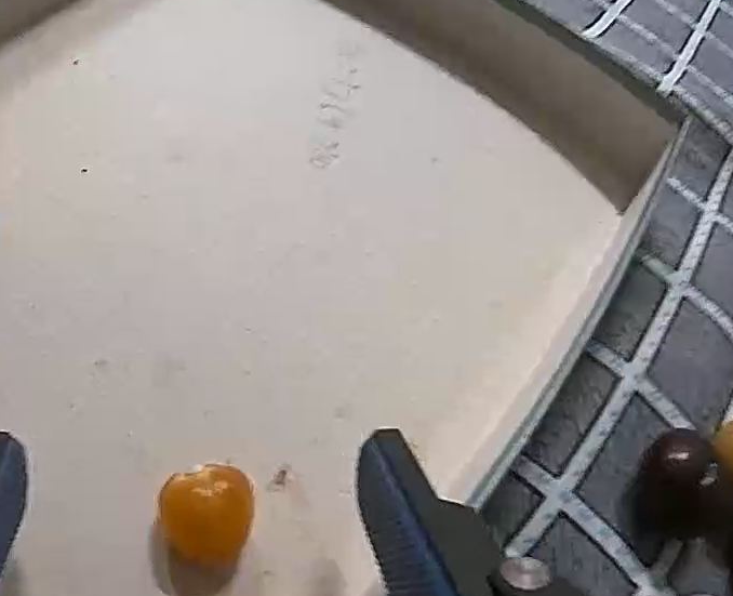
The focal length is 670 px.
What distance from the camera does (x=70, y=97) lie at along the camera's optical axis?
18.5 cm

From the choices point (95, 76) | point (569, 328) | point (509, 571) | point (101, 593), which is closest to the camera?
point (509, 571)

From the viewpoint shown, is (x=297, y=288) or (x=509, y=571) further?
(x=297, y=288)

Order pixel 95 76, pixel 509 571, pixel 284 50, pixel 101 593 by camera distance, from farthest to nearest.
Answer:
pixel 284 50, pixel 95 76, pixel 101 593, pixel 509 571

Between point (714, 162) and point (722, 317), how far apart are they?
71mm

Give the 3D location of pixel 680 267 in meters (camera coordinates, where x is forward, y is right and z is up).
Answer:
(0.205, 0.107, 0.009)

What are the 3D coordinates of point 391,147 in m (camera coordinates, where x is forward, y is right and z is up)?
(0.199, 0.009, 0.045)

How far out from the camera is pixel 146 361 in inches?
5.93

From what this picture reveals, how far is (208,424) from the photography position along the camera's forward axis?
0.147 meters

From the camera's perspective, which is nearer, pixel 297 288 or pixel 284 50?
pixel 297 288

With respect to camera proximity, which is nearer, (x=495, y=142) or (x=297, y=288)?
(x=297, y=288)

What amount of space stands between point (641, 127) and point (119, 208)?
0.165m

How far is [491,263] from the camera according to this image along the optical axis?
0.186 meters

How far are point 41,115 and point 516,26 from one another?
0.517ft

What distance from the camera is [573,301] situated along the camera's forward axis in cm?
18.7

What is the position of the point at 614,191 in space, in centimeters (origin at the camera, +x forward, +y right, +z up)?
(21.1, 8.5, 3.4)

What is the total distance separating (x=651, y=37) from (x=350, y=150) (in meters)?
0.177

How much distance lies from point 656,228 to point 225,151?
144 mm

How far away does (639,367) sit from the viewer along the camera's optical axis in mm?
183

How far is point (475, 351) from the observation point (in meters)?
0.172

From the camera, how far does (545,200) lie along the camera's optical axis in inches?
7.98

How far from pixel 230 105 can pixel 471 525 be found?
14.8cm

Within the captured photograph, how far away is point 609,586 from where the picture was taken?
0.152 meters
